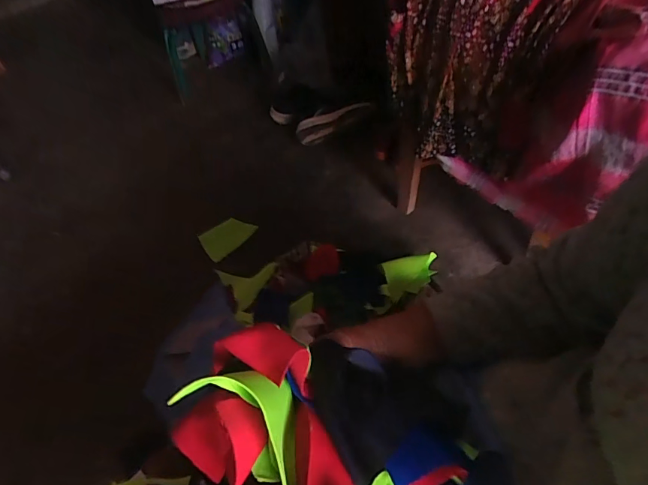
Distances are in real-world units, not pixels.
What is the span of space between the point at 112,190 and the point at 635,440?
54.92 inches

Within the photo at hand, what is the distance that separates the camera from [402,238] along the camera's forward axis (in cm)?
107.6

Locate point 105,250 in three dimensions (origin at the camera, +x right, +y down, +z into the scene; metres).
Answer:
(-0.580, 0.023, 1.166)

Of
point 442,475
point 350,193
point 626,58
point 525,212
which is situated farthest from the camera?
point 350,193

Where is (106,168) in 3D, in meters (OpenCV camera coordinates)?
(-0.669, -0.229, 1.353)

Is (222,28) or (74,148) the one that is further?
(222,28)

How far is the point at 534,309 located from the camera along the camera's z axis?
37.7cm

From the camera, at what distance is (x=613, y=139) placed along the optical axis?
508mm

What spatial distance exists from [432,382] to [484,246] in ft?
2.377

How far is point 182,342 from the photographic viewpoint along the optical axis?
93.4 centimetres

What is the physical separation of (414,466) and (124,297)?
2.952 feet

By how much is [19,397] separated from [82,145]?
811mm

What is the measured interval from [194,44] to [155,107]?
16.14 inches

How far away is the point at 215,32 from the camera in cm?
180.7

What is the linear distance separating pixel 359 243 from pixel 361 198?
14.3 cm

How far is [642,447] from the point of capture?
0.211m

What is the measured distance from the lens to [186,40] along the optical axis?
5.713 feet

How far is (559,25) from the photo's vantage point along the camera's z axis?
557 mm

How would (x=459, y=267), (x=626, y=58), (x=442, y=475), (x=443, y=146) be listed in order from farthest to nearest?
(x=459, y=267) → (x=443, y=146) → (x=626, y=58) → (x=442, y=475)

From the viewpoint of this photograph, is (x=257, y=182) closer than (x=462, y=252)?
No

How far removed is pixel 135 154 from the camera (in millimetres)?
1277

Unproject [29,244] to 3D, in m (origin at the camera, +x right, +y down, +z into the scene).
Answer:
(-0.810, 0.007, 1.221)

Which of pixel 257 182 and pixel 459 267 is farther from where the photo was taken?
pixel 257 182
